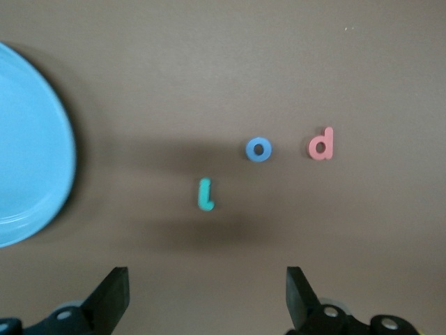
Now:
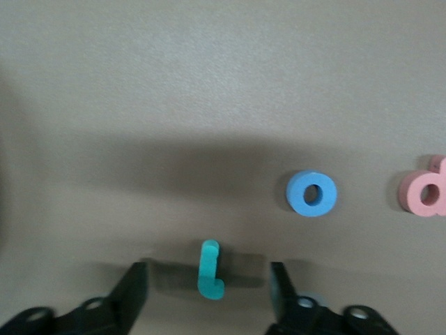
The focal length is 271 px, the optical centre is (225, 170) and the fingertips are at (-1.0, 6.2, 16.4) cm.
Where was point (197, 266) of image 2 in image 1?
[198, 193]
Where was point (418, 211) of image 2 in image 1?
[315, 157]
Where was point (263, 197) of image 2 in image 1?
[232, 153]
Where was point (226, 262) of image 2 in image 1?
[214, 189]
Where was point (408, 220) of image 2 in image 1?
[310, 162]
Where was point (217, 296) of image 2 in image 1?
[210, 208]
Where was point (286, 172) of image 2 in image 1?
[244, 138]
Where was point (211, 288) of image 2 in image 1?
[206, 204]
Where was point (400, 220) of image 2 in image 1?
[306, 162]
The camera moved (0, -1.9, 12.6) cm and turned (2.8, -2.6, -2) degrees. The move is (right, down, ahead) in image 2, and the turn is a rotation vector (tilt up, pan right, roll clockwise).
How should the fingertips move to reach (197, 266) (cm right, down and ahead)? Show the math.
Match in image 1: (198, 193)
Lens distortion: small
Without the rotation = (198, 193) rotated by (-2.8, 2.6, 2) degrees = (209, 206)
Shift in y = 206 - 266 = -60 px
Pixels from centre = 206 - 170 = 36 px
Depth = (focal length * move down - pixels from centre * move ahead) / shift = (271 * (-1.9) - 36 * 12.6) / (-60) = (-514.9 - 453.6) / (-60) = -968.5 / (-60) = 16.1 cm
Right of the camera = (x - centre x) * depth / focal length = (197 - 225) * 16.1 / 271 = -1.7 cm
Down from the camera = (y - centre y) * depth / focal length = (266 - 170) * 16.1 / 271 = 5.7 cm
Offset = (right, down, depth) - fingertips = (-1.7, 5.7, 16.1) - (-1.0, 6.2, 16.4) = (-0.7, -0.5, -0.3) cm
Between the fingers? yes
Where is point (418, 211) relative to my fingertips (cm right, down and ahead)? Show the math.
Match in image 1: (315, 157)
Lens distortion: small
Without the rotation = (315, 157) rotated by (-2.8, 2.6, 2) degrees = (329, 174)
Shift in x = 329 - 418 = -89 px
Pixels from centre = 329 - 225 = 104 px
Depth = (focal length * move right - pixels from centre * move ahead) / shift = (271 * 0 - 104 * 12.6) / (-89) = (0 - 1310.4) / (-89) = -1310.4 / (-89) = 14.7 cm
Right of the camera: about 10.6 cm
Down from the camera: about 2.3 cm
Offset = (right, down, depth) - fingertips = (10.6, 2.3, 14.7) - (-1.0, 6.2, 16.4) = (11.6, -3.9, -1.7) cm
Between the fingers? no
